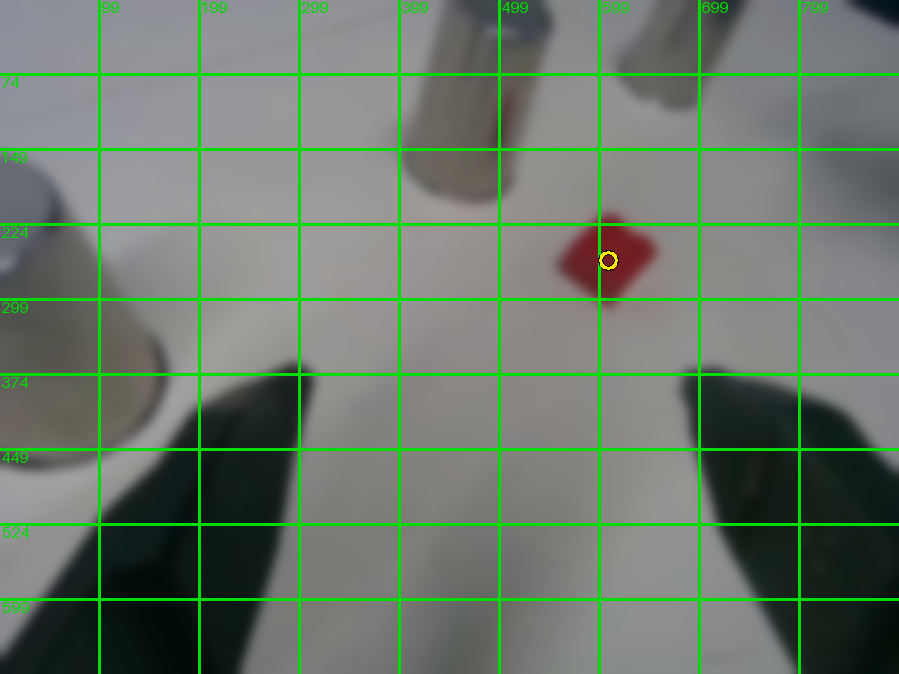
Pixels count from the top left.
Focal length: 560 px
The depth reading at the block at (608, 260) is 25.2 centimeters.
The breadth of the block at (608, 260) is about 3.2 centimeters.
